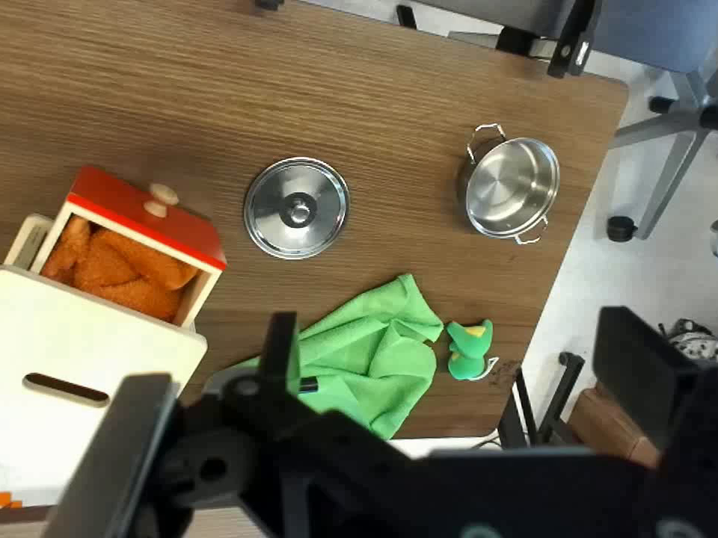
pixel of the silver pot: <512, 186>
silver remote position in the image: Not in the image
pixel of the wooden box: <57, 358>
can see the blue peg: False
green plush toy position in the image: <470, 349>
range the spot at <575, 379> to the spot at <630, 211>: 600mm
